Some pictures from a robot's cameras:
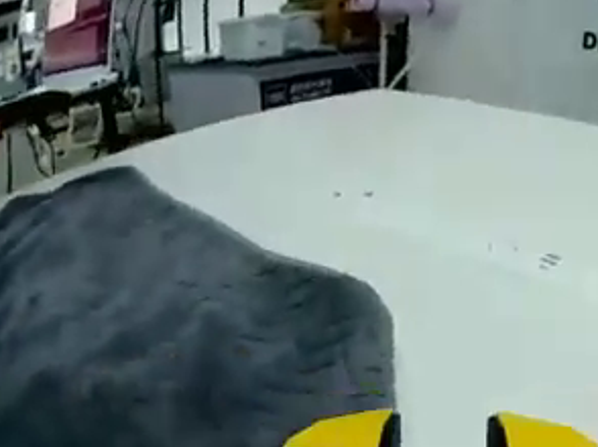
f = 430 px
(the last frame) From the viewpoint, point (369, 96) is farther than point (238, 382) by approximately 79.7 cm.
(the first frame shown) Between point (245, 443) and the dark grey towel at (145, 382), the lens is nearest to point (245, 443).
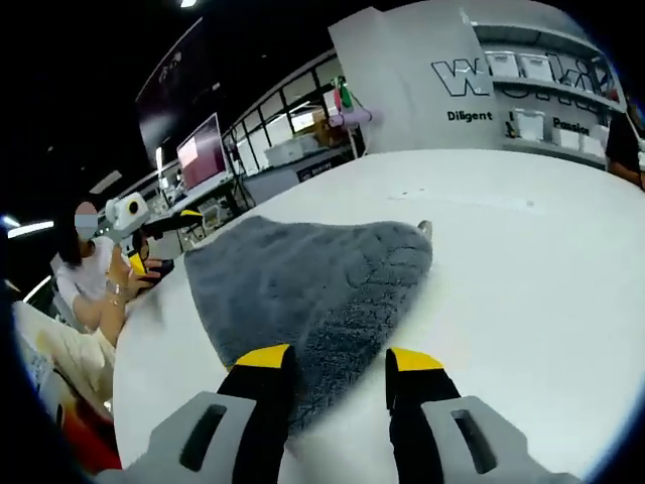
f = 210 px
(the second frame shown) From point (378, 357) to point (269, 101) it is 546.3 cm.
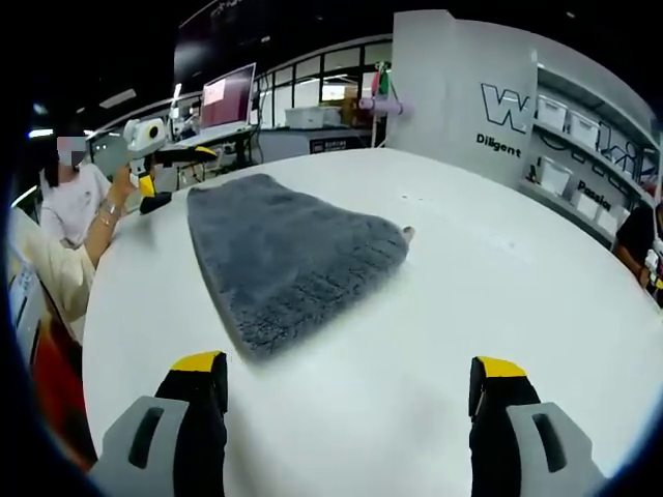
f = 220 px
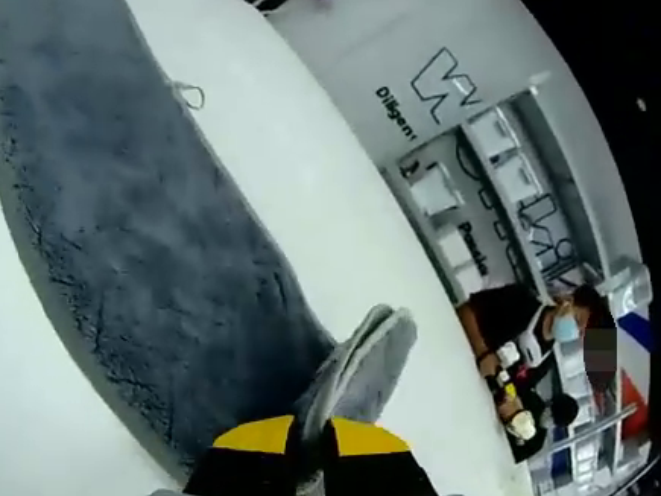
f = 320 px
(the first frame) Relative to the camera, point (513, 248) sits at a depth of 32.1 cm.
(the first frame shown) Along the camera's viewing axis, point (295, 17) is 251.3 cm out.
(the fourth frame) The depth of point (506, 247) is 249.5 cm.
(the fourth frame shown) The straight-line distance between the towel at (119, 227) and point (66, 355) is 7.0 cm.
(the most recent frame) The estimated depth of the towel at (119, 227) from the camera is 13.5 cm.
